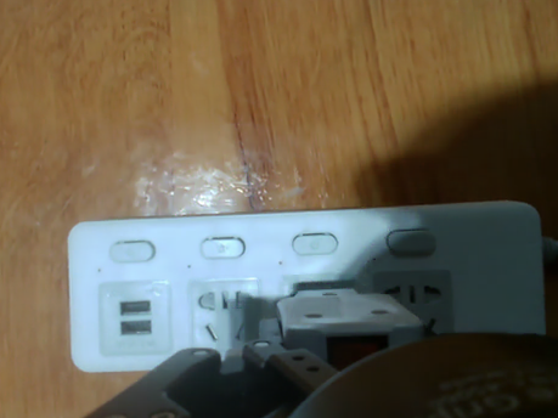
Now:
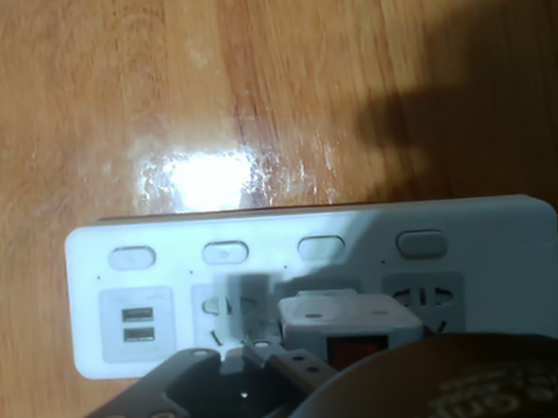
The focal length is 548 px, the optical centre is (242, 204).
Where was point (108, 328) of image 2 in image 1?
[106, 321]
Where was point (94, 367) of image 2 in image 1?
[91, 360]
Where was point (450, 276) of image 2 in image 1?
[438, 273]
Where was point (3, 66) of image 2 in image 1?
[15, 72]
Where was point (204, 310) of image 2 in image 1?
[201, 305]
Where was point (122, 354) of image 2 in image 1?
[119, 347]
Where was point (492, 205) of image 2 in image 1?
[478, 206]
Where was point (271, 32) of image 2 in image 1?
[270, 46]
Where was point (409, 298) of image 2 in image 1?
[399, 296]
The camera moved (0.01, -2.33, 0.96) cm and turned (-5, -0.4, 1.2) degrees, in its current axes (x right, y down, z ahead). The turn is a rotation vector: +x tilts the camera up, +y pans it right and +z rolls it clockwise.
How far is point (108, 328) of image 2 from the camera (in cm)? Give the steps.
Same point in image 1: (106, 321)
Lens distortion: small
Without the rotation = (106, 321) rotated by (5, 0.4, -1.2) degrees = (114, 274)
Shift in y = 274 - 328 = -54 px
Pixels from centre = 274 - 204 = 70 px
Depth = (focal length · move down - pixels from centre · move ahead) / shift = (548 · (-2.33) - 70 · 0.96) / (-54) = (-1276.84 - 67.2) / (-54) = -1344.04 / (-54) = 24.9 cm
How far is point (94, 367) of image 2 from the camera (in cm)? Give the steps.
Same point in image 1: (91, 360)
Lens distortion: small
Without the rotation = (91, 360) rotated by (5, 0.4, -1.2) degrees = (101, 312)
Shift in y = 312 - 367 = -55 px
Pixels from centre = 312 - 204 = 108 px
Depth = (focal length · move down - pixels from centre · move ahead) / shift = (548 · (-2.33) - 108 · 0.96) / (-55) = (-1276.84 - 103.68) / (-55) = -1380.52 / (-55) = 25.1 cm
